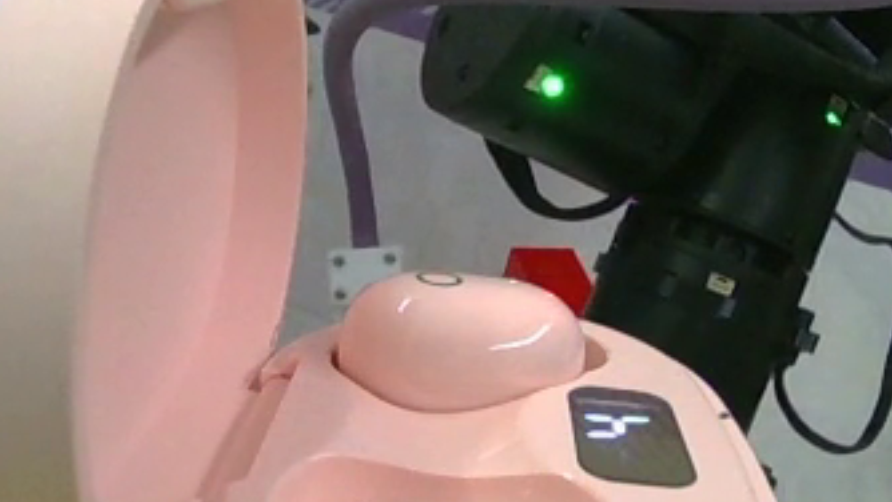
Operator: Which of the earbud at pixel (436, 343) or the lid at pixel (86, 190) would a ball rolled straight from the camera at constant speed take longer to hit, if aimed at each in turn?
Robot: the earbud
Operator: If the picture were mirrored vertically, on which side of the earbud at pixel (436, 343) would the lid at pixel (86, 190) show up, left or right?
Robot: left
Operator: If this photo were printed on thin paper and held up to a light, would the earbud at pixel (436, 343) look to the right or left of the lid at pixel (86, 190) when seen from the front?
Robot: right
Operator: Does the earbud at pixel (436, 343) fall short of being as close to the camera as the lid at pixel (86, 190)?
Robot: yes
